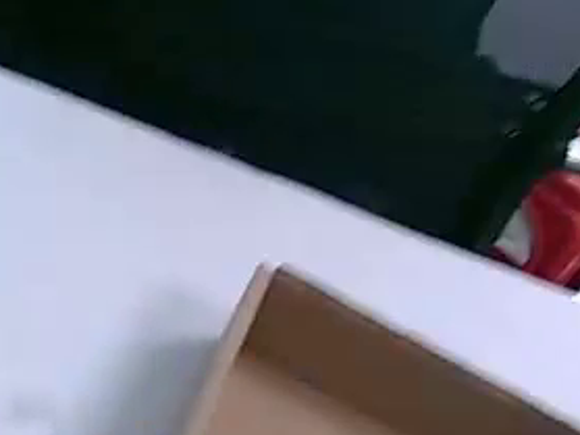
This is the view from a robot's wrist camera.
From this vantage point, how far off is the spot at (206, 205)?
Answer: Approx. 43.2cm
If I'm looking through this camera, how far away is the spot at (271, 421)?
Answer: Approx. 33.5cm
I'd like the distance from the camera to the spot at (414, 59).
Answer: Approx. 81.4cm
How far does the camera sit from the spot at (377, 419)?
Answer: Approx. 36.0cm
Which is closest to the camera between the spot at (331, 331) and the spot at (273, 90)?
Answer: The spot at (331, 331)
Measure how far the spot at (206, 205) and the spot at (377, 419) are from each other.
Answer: Approx. 13.1cm
